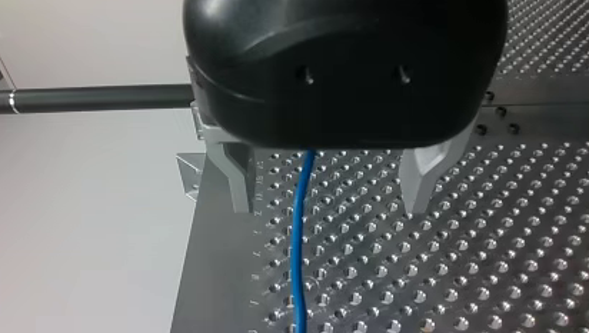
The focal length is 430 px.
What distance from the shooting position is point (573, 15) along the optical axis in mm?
621

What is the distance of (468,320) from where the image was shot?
256 millimetres

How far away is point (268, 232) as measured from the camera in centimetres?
31.4

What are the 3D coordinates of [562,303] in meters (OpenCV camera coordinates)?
(0.164, 0.084, 0.263)

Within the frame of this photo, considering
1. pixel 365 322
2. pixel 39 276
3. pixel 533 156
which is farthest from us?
pixel 533 156

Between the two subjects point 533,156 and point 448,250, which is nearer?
point 448,250

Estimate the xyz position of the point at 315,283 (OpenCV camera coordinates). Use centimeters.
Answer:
(1.3, 7.6, 27.8)

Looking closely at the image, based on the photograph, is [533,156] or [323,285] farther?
[533,156]

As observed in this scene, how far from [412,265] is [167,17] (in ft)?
4.87

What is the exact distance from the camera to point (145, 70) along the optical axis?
5.475ft

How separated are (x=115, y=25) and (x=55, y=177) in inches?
51.76

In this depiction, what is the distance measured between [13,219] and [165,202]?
0.13 metres

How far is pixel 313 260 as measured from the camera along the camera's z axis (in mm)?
293

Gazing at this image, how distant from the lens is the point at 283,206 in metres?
0.34

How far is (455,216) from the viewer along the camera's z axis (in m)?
0.32

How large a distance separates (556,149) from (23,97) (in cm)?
57.5

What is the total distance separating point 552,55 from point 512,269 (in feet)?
1.17

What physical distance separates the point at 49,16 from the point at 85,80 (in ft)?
0.83

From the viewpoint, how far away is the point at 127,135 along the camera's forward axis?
474 mm

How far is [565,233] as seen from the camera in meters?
0.31

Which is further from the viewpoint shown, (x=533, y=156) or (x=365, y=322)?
(x=533, y=156)

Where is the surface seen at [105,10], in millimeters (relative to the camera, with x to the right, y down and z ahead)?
(-653, -537, 1528)

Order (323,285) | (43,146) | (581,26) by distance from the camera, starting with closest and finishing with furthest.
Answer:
(323,285), (43,146), (581,26)
